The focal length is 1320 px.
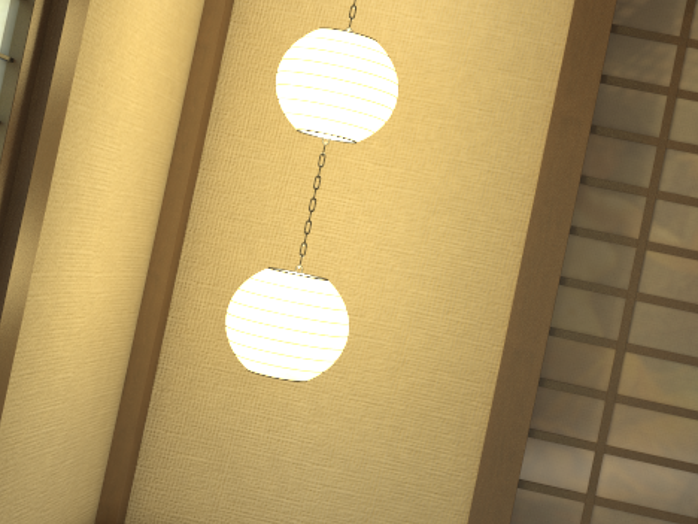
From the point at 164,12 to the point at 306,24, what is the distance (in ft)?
2.04

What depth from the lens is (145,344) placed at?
455 centimetres

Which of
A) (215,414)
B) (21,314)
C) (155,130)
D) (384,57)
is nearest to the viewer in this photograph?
(21,314)

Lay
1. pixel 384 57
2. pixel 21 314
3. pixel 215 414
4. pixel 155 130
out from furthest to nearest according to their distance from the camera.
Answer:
1. pixel 215 414
2. pixel 155 130
3. pixel 384 57
4. pixel 21 314

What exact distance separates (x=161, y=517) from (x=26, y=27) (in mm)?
2070

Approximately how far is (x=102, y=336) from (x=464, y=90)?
1.46 meters

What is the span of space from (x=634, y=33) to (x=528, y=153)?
1.90 ft

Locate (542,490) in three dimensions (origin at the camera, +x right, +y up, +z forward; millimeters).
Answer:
(672, -793, 4587)

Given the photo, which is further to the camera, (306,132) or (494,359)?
(494,359)

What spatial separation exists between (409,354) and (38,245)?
1552 millimetres

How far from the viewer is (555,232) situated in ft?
14.5

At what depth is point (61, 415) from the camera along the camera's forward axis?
4002 millimetres

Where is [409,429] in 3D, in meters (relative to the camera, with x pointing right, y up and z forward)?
(0.21, -0.57, 4.53)

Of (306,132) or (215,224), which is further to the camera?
(215,224)

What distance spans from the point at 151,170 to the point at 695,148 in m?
1.86

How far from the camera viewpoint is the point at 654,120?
179 inches

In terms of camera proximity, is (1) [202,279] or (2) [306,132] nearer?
(2) [306,132]

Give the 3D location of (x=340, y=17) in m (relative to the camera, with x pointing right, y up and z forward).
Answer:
(-0.03, 0.85, 4.57)

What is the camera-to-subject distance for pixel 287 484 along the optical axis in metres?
4.58

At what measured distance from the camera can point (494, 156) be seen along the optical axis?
450 centimetres

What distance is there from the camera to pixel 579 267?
15.0ft

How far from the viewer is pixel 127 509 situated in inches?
183

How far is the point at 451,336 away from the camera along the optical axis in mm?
4510
